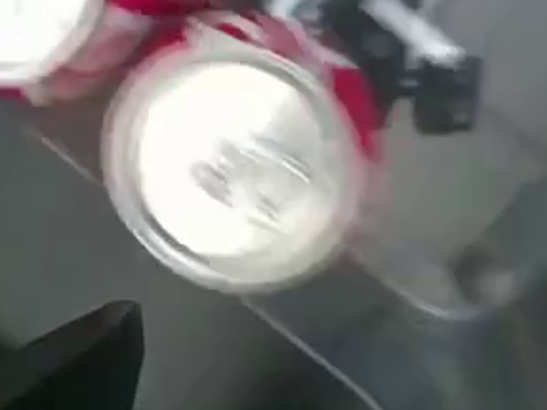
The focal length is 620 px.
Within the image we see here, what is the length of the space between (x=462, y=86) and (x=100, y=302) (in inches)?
7.19

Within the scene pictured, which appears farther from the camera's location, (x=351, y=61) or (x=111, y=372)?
(x=351, y=61)

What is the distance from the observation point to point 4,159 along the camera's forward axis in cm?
27.0

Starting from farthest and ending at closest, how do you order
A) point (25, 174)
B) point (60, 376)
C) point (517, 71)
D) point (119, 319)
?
1. point (25, 174)
2. point (517, 71)
3. point (119, 319)
4. point (60, 376)

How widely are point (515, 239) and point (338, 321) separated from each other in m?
0.084

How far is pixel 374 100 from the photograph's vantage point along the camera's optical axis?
244mm

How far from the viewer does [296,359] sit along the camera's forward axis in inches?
11.03

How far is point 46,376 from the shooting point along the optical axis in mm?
78

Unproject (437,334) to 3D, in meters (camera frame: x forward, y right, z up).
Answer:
(0.268, 0.073, -0.057)

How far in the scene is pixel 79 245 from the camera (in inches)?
10.90

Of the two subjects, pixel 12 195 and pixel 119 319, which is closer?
pixel 119 319

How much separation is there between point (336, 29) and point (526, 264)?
125mm

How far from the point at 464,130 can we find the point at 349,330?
0.328ft

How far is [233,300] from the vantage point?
27.6 cm

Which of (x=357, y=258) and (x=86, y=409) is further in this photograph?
(x=357, y=258)

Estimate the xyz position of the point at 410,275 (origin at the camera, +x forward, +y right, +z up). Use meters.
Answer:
(0.262, 0.059, -0.030)

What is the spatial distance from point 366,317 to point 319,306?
0.022 metres

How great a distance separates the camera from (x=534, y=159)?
0.242m

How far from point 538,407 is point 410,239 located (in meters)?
0.101

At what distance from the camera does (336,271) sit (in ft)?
0.872

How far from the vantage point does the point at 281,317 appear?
0.275 metres

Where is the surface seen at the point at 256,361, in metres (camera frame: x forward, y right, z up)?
(0.283, -0.007, -0.072)

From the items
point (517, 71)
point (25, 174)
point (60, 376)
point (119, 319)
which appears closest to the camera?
point (60, 376)
